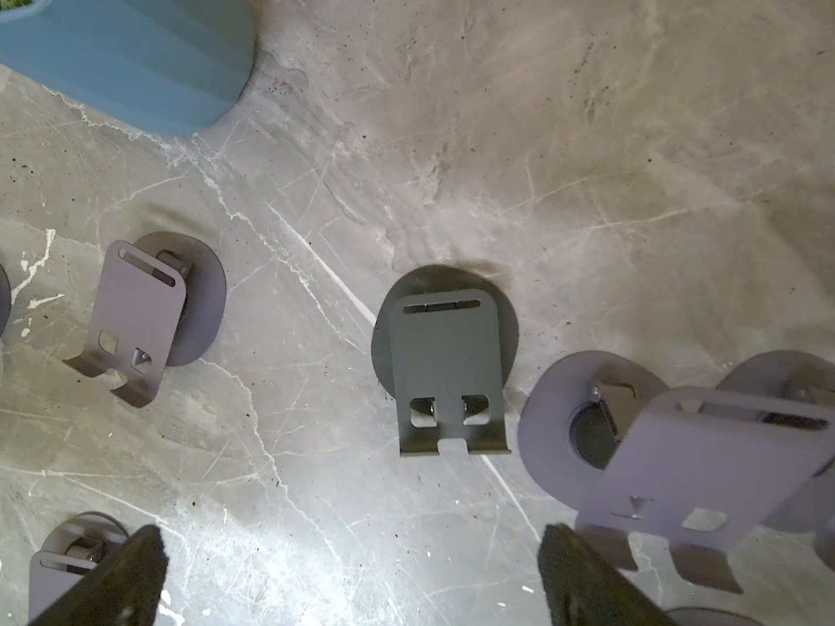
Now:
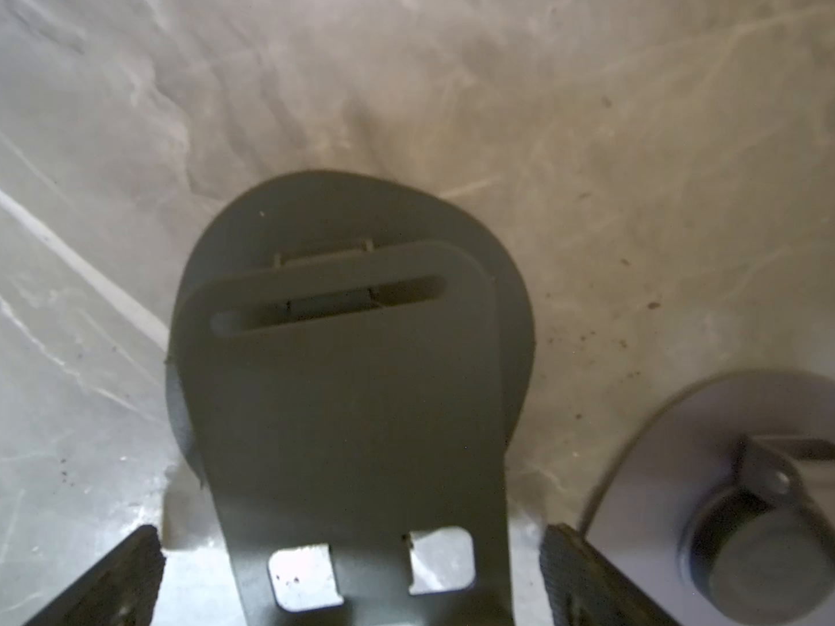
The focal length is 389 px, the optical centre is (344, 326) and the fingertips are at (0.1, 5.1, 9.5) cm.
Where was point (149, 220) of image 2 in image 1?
[376, 278]
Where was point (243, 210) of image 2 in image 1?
[410, 277]
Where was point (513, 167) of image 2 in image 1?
[509, 268]
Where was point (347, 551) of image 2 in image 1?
[441, 403]
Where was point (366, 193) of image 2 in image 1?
[454, 274]
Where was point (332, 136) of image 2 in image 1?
[444, 255]
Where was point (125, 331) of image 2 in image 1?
[360, 317]
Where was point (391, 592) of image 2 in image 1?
[456, 422]
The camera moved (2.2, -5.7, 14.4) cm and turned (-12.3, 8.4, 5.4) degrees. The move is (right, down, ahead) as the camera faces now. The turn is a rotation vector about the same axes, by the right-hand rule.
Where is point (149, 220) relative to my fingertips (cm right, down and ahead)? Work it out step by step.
In image 1: (376, 278)
Lens distortion: small
Corrected for the turn = (376, 278) rotated by (12.3, -8.4, -5.4) degrees = (310, 189)
Parallax in x = 310 - 149 = 161 px
Pixels from centre = 310 - 344 = -34 px
Depth = (focal length * move right - pixels from centre * move ahead) / parallax = (389 * 2.2 - (-34) * 14.4) / 161 = (855.8 - (-489.6)) / 161 = 1345.4 / 161 = 8.4 cm
Right of the camera ≈ -4.2 cm
Down from the camera ≈ -2.1 cm
From the fingertips = (right, down, depth) - fingertips = (-4.2, -2.1, 8.4) - (0.1, 5.1, 9.5) = (-4.3, -7.2, -1.1) cm
Between the fingers? no
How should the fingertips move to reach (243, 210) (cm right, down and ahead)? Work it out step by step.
In image 1: (410, 277)
Lens distortion: small
Corrected for the turn = (410, 277) rotated by (12.3, -8.4, -5.4) degrees = (345, 186)
Parallax in x = 345 - 243 = 102 px
Pixels from centre = 345 - 344 = 1 px
Depth = (focal length * move right - pixels from centre * move ahead) / parallax = (389 * 2.2 - 1 * 14.4) / 102 = (855.8 - 14.4) / 102 = 841.4 / 102 = 8.2 cm
Right of the camera ≈ -2.1 cm
Down from the camera ≈ -2.3 cm
From the fingertips = (right, down, depth) - fingertips = (-2.1, -2.3, 8.2) - (0.1, 5.1, 9.5) = (-2.2, -7.4, -1.3) cm
Between the fingers? no
